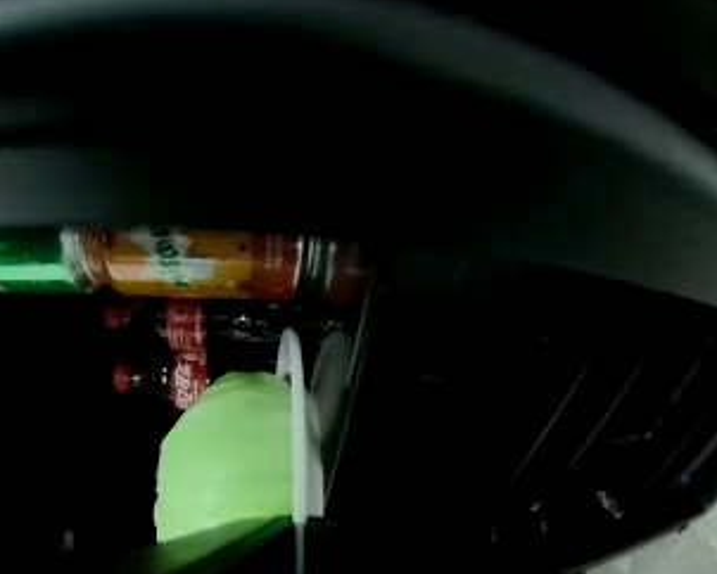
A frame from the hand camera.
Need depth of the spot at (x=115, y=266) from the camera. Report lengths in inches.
5.3

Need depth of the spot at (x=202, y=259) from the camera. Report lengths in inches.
5.5

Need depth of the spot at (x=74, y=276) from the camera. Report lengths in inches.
5.2

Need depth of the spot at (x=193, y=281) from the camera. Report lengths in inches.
5.7

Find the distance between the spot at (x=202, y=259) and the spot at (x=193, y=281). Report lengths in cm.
1.1

